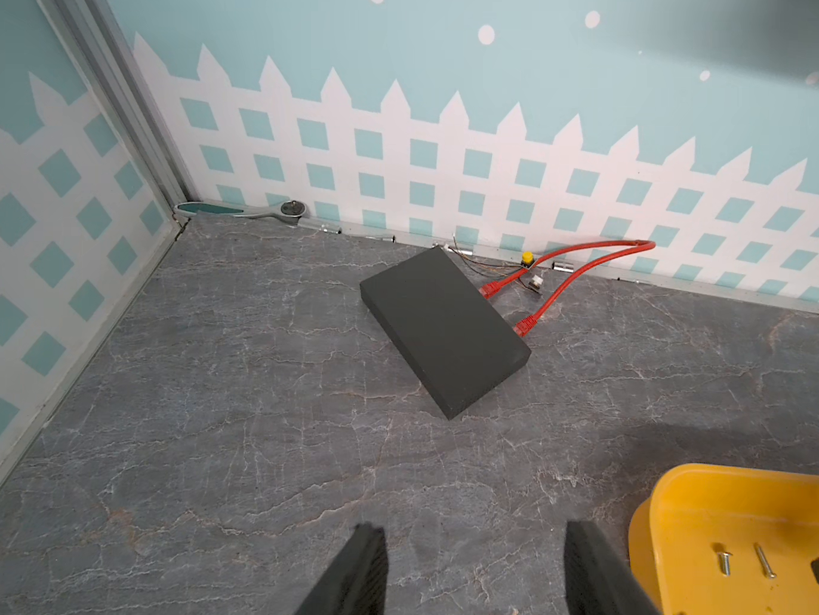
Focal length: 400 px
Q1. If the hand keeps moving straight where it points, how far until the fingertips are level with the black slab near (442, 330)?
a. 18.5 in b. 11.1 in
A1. b. 11.1 in

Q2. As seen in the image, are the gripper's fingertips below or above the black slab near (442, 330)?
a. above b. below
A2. b. below

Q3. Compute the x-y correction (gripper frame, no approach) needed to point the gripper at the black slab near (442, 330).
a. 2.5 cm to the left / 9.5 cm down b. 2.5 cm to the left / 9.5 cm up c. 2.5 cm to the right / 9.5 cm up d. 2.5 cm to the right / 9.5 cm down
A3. a. 2.5 cm to the left / 9.5 cm down

